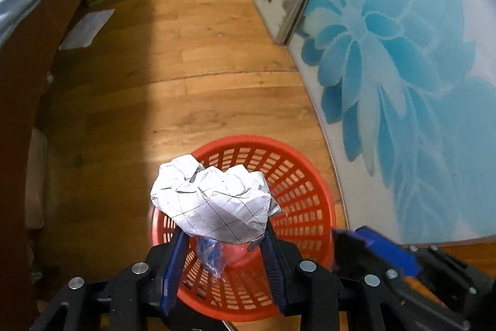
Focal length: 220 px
Q1. How much length does the paper sheet at (229, 207) have? A rough figure will do.
A1. 6 cm

Q2. the paper sheet at (229, 207), width
A rough figure will do.
A2. 3 cm

Q3. What depth does the camera see the paper sheet at (229, 207) at? A rough figure will do.
A3. 10 cm

